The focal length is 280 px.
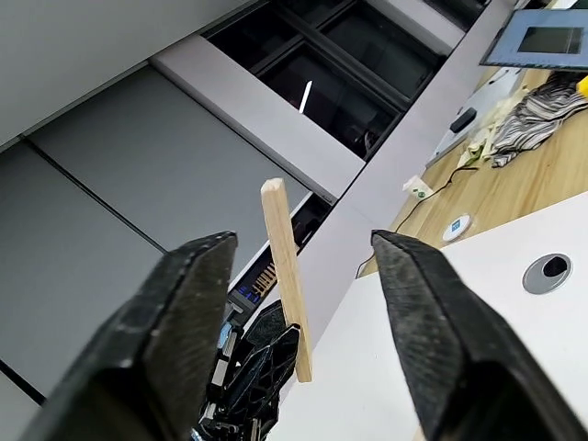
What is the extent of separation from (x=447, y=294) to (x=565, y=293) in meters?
0.344

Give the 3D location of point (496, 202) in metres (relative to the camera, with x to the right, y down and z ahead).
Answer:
(0.384, -0.054, 0.543)

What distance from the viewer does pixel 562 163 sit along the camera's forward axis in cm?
44.4

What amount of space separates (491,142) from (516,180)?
255 millimetres

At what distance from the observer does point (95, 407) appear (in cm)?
4.8

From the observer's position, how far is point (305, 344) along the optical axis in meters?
0.206

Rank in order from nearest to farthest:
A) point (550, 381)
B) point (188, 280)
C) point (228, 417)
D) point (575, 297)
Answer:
1. point (550, 381)
2. point (188, 280)
3. point (228, 417)
4. point (575, 297)

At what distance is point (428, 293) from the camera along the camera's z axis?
0.204 feet

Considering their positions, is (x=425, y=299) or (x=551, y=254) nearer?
(x=425, y=299)

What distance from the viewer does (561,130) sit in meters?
0.498

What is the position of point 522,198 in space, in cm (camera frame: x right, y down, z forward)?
(38.2, -5.4, 47.8)

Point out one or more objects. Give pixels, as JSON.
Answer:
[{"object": "held crossbar", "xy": [286, 276]}]

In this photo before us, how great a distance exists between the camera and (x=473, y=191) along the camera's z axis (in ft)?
2.161

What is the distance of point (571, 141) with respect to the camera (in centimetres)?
45.8

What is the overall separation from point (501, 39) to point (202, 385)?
0.930 m

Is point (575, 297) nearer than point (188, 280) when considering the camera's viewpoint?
No

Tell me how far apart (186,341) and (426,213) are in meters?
0.869

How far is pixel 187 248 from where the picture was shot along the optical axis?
0.078 metres
